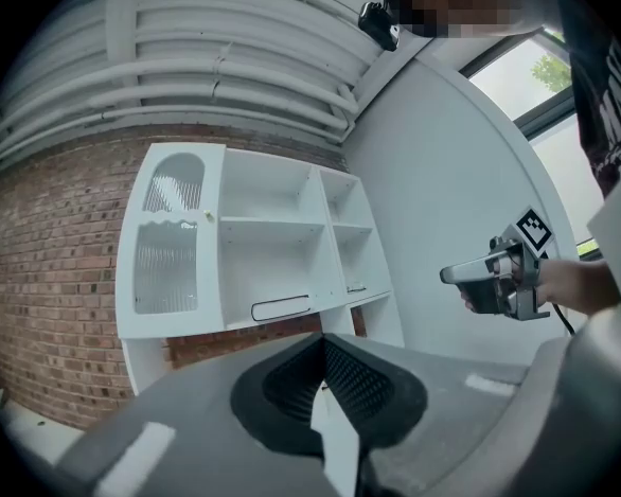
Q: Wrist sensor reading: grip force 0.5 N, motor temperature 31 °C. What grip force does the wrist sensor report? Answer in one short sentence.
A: The reported grip force is 0.5 N.
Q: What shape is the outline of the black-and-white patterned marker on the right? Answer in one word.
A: Square
Q: distance from camera to pixel x=245, y=154? No need to be exact.
A: 23 inches
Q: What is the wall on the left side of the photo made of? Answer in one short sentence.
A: The wall on the left is made of reddish-brown brick.
Q: Between pixel x=461, y=318 and the spot near x=280, y=307, which is nearer the lens?
A: the spot near x=280, y=307
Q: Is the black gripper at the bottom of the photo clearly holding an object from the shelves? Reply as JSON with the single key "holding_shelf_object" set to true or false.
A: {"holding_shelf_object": false}
Q: In this image, is pixel x=323, y=211 over 50 inches away from the camera?
A: no
